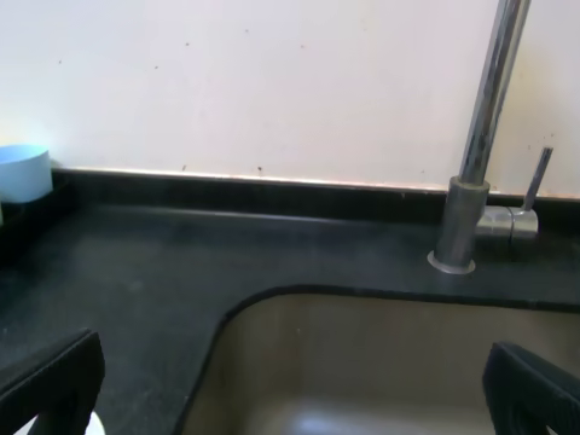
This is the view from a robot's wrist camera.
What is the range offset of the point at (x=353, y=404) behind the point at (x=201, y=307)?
Just about 5.5 centimeters.
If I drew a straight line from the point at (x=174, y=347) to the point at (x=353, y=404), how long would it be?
20.4 centimeters or so.
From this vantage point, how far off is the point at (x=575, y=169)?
I'd estimate 45.8 centimeters.
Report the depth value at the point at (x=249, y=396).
It's roughly 35.3 centimeters from the lens.
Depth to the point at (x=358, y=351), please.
Approximately 38.2 centimeters.
